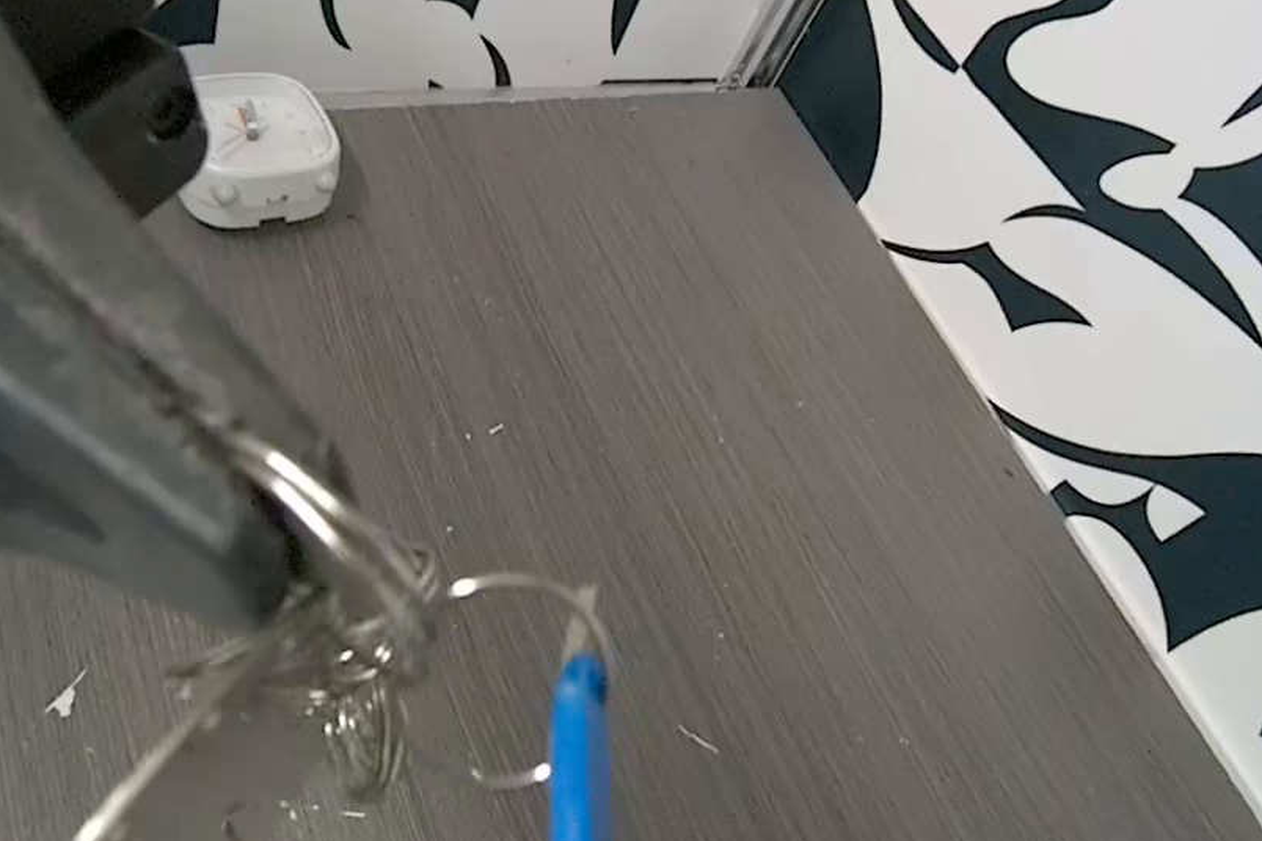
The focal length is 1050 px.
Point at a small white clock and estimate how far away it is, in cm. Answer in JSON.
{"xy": [277, 157], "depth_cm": 60.1}
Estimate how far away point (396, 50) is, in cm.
78.4
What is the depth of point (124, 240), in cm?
8.0
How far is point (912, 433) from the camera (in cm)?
72.1
